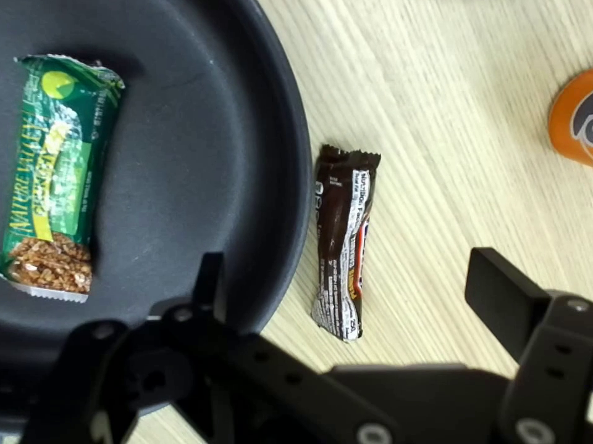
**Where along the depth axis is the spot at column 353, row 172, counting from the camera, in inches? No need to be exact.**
about 10 inches

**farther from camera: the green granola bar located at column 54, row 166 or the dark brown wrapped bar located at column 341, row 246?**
the dark brown wrapped bar

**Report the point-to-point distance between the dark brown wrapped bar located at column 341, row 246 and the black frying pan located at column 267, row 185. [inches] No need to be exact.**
about 2 inches

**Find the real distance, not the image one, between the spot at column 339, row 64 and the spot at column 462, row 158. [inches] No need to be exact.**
about 4 inches

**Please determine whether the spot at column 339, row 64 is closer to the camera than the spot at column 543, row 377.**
no

